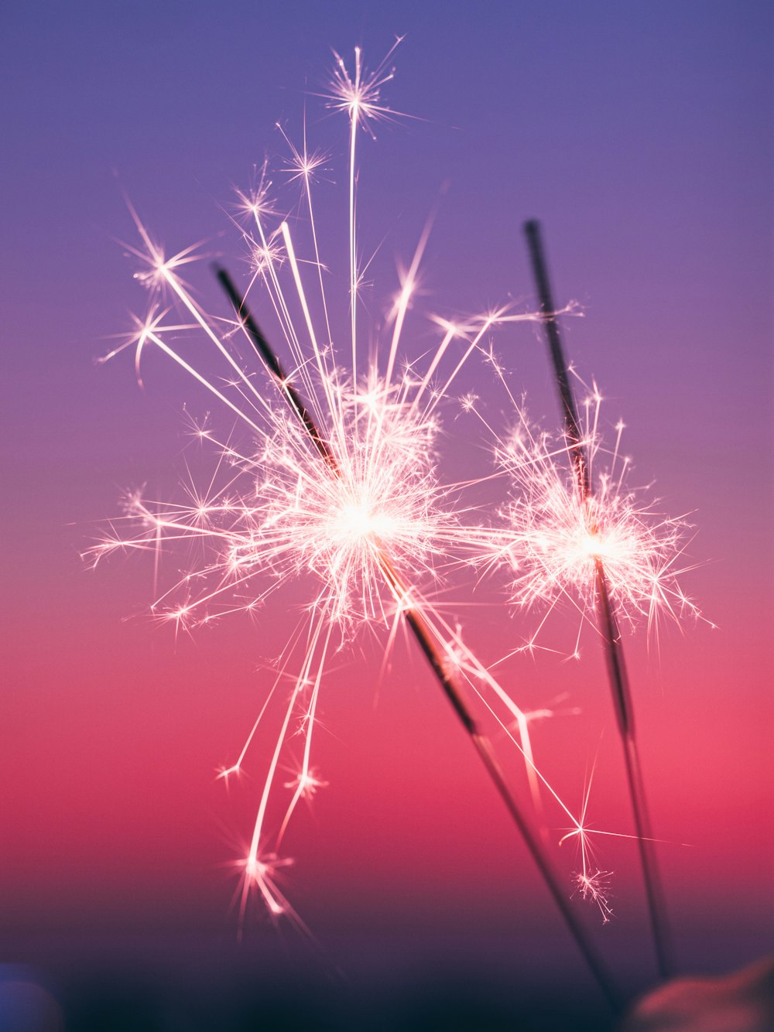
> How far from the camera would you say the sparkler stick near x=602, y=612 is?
20.4 cm
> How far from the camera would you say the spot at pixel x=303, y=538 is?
23.7 cm
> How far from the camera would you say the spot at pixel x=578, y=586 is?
23.1 cm
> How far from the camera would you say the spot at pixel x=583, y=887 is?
24.2 cm
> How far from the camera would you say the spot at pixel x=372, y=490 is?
22.7 cm
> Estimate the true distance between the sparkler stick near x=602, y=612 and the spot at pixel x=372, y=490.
5.8 cm
